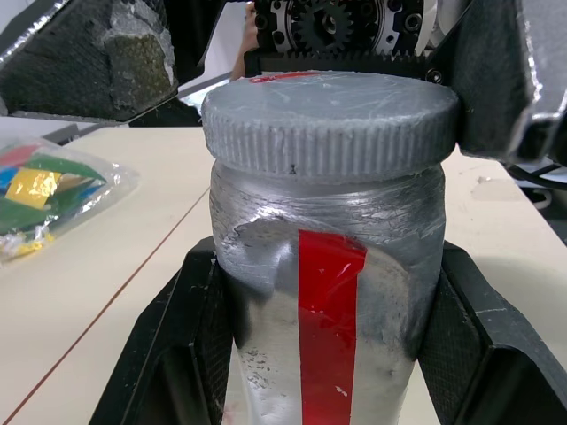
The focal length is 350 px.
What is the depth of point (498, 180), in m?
0.38
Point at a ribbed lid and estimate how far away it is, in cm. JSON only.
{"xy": [323, 124], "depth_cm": 5.2}
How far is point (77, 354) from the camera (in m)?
0.23
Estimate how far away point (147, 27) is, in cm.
6.3
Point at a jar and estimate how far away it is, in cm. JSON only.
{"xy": [328, 183], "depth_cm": 5.5}
